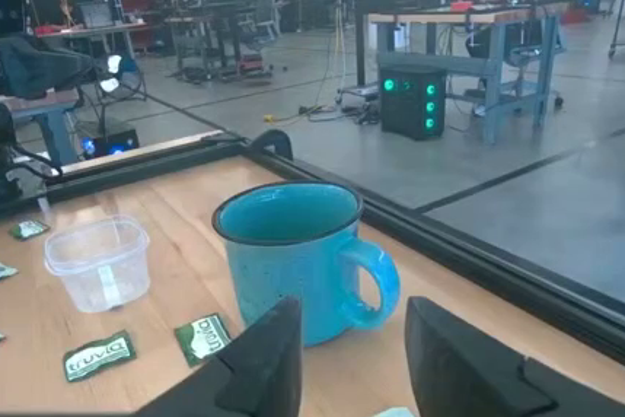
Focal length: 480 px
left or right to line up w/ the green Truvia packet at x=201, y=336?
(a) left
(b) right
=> a
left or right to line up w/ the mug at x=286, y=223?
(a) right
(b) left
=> b
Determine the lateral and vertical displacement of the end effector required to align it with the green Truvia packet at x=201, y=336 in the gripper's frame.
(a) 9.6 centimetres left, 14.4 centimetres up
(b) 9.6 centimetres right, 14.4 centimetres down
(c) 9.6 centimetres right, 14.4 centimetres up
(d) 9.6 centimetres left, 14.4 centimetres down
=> d
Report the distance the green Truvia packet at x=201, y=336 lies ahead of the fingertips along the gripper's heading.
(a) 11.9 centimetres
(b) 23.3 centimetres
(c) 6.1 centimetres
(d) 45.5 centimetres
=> b
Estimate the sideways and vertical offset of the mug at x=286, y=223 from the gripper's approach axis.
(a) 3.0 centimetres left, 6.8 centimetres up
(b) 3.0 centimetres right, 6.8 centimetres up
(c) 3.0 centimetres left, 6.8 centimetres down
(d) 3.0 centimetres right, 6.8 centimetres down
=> c
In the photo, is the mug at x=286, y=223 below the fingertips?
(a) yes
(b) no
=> b
